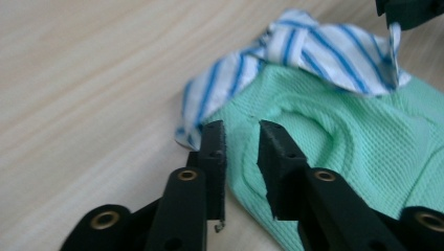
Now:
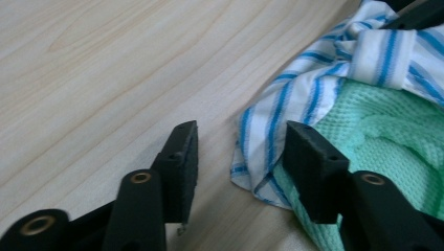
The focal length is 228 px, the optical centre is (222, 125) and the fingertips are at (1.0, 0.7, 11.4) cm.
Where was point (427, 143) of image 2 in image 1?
[323, 114]
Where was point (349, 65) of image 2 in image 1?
[264, 50]
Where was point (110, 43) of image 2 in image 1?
[91, 36]
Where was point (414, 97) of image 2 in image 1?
[308, 74]
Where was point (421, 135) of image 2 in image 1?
[319, 108]
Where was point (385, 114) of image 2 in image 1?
[294, 91]
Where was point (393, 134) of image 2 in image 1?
[301, 108]
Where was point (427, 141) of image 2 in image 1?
[323, 113]
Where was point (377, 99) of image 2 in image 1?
[285, 76]
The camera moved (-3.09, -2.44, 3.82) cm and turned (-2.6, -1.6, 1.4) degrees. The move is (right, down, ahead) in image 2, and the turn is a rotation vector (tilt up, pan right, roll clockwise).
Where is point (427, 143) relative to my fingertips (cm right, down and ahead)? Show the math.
In image 1: (323, 114)
Lens distortion: small
With the camera's turn undone = (323, 114) rotated by (2.6, 1.6, -1.4) degrees = (331, 101)
Parallax in x = 331 - 427 = -96 px
Pixels from centre = 331 - 222 = 109 px
Depth = (focal length * move right - pixels from centre * move ahead) / parallax = (228 * (-3.09) - 109 * 3.82) / (-96) = (-704.52 - 416.38) / (-96) = -1120.9 / (-96) = 11.7 cm
Right of the camera ~ 10.7 cm
Down from the camera ~ 0.9 cm
Offset = (right, down, depth) - fingertips = (10.7, 0.9, 11.7) - (1.0, 0.7, 11.4) = (9.7, 0.2, 0.3) cm
Between the fingers? no
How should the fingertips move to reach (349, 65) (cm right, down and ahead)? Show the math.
In image 1: (264, 50)
Lens distortion: small
With the camera's turn undone = (264, 50) rotated by (2.6, 1.6, -1.4) degrees = (269, 37)
Parallax in x = 269 - 349 = -80 px
Pixels from centre = 269 - 222 = 47 px
Depth = (focal length * move right - pixels from centre * move ahead) / parallax = (228 * (-3.09) - 47 * 3.82) / (-80) = (-704.52 - 179.54) / (-80) = -884.06 / (-80) = 11.1 cm
Right of the camera = (x - centre x) * depth / focal length = (349 - 222) * 11.1 / 228 = 6.2 cm
Down from the camera = (y - centre y) * depth / focal length = (65 - 125) * 11.1 / 228 = -2.9 cm
Offset = (right, down, depth) - fingertips = (6.2, -2.9, 11.1) - (1.0, 0.7, 11.4) = (5.2, -3.6, -0.3) cm
Between the fingers? no
